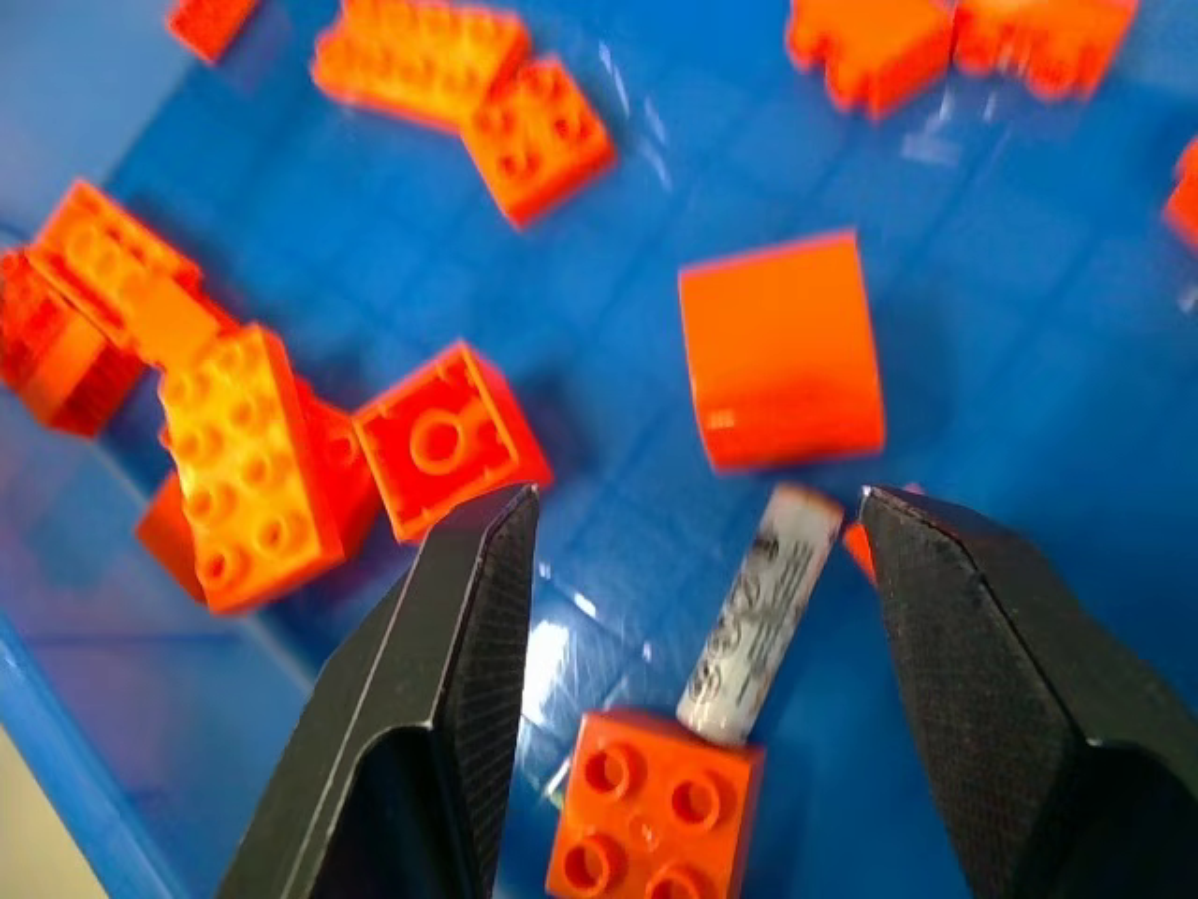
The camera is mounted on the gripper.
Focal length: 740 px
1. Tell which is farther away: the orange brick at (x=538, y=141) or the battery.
The orange brick.
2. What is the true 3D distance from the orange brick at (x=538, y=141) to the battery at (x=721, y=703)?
13.8 centimeters.
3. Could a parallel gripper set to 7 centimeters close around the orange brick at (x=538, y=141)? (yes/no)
Yes.
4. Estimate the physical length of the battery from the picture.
4.8 centimeters.
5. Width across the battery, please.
1.4 centimeters.
